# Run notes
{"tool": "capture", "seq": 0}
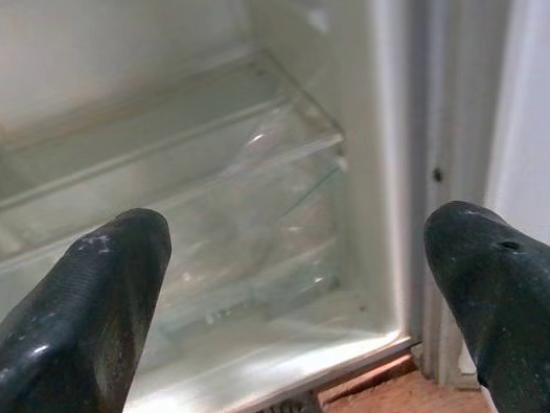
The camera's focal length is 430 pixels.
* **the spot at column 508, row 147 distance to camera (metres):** 0.21
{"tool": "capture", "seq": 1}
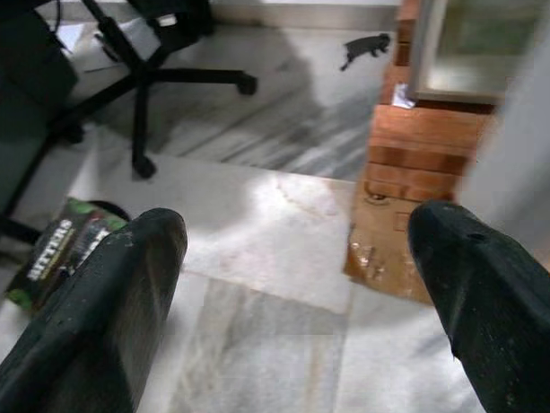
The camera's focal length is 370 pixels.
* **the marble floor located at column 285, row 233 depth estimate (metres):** 0.82
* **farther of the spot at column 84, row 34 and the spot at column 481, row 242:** spot at column 84, row 34
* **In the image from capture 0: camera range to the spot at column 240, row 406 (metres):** 0.44
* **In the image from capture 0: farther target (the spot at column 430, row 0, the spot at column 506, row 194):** spot at column 506, row 194
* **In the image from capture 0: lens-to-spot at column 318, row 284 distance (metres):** 0.50
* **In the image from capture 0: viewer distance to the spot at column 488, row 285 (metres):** 0.08
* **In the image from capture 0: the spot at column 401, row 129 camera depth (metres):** 0.27
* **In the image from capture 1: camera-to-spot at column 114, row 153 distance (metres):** 1.02
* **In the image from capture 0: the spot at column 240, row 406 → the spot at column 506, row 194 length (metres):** 0.34
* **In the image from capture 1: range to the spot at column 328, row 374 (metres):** 0.68
